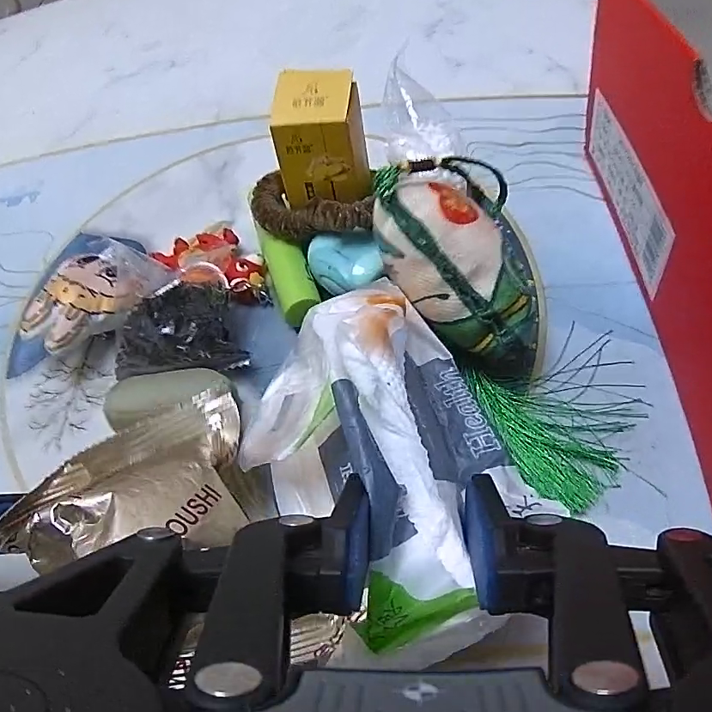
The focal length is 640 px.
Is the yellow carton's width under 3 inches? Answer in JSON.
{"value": true}
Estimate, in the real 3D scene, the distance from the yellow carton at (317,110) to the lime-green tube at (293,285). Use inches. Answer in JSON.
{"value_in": 3}
